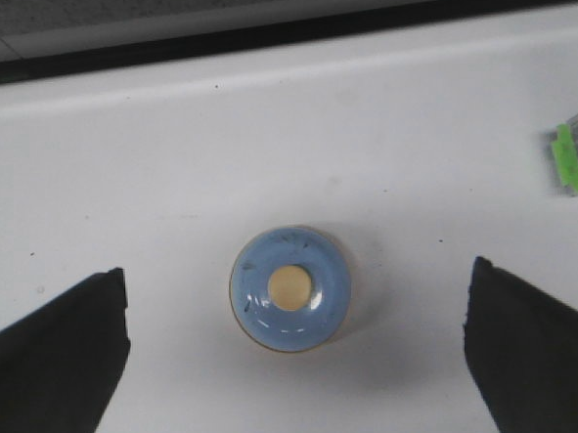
(1) Tell me which of the spot at (353, 259) and the spot at (75, 367) sits nearer to the lens.
Solution: The spot at (75, 367)
(2) I'd like the distance from the camera to the spot at (473, 159).
Solution: 26.9 centimeters
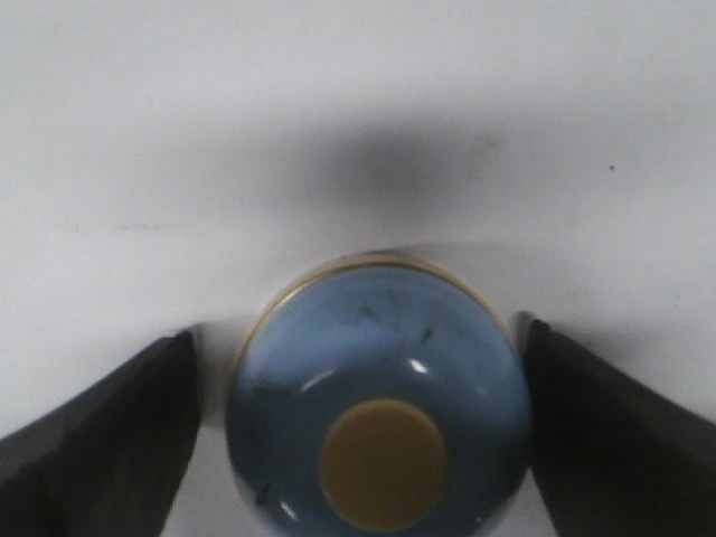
(3) Tell me which of the spot at (252, 488) and the spot at (528, 490) sits nearer to the lens.
Solution: The spot at (252, 488)
(4) I'd like the distance from the camera to the spot at (479, 161).
Solution: 12.9 centimeters
